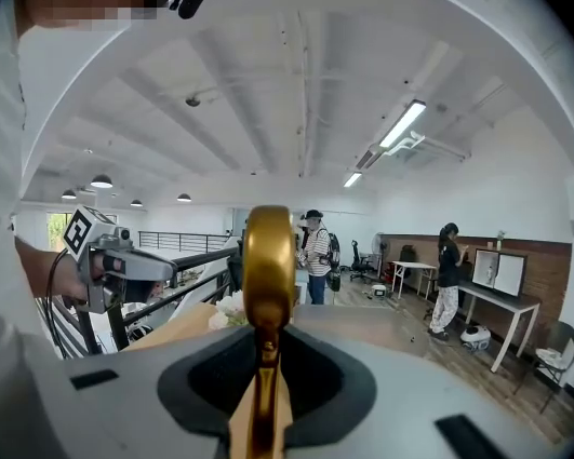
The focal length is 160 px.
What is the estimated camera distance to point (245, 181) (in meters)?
5.76

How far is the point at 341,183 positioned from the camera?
5.66m

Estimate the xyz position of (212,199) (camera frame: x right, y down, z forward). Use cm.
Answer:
(-274.3, -116.8, 567.0)

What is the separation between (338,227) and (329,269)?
3.77 m

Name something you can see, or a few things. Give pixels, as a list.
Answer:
- gold hanger (267, 279)

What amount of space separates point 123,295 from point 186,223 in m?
6.52

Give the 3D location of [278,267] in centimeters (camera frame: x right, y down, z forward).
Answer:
(-0.4, 1.9, 8.2)

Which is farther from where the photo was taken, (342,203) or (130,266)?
(342,203)

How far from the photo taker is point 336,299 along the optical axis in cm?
302.9

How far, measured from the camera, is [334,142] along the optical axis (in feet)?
11.97

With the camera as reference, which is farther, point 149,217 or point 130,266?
point 149,217

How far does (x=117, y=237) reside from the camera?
0.18 meters

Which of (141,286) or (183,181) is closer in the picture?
(141,286)

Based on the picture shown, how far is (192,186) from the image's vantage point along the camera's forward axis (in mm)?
5676

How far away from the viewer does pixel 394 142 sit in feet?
7.87

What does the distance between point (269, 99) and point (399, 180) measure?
3.97 meters

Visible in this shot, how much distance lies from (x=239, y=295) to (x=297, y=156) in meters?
4.88

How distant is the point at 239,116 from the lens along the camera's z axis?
112.17 inches
